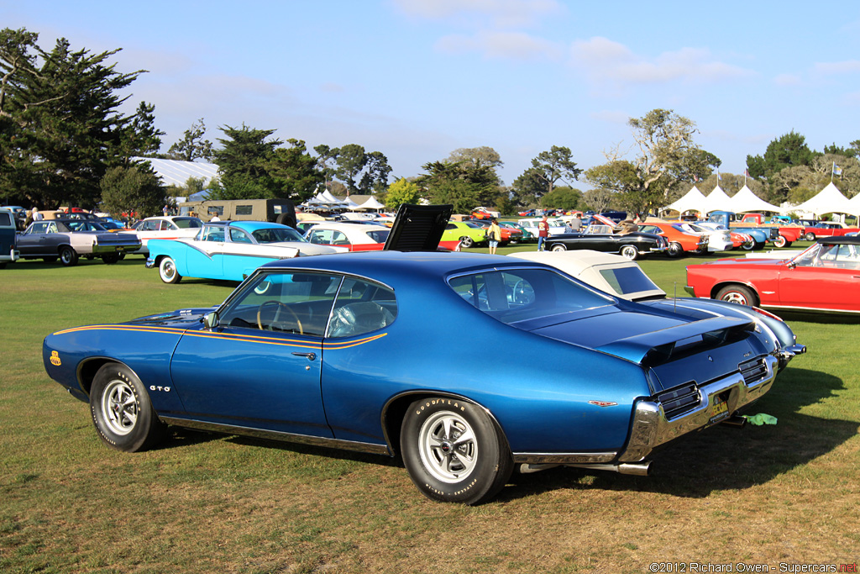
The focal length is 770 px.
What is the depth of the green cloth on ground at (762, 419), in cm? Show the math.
Edge pixels: (746, 419), (777, 418)
Actual size ≈ 18.9 cm
Size in pixels = √((777 − 746)² + (419 − 418)²) = 31 px
Depth = focal length × actual size ÷ size in pixels = 770 × 18.9 ÷ 31 = 469.5 cm
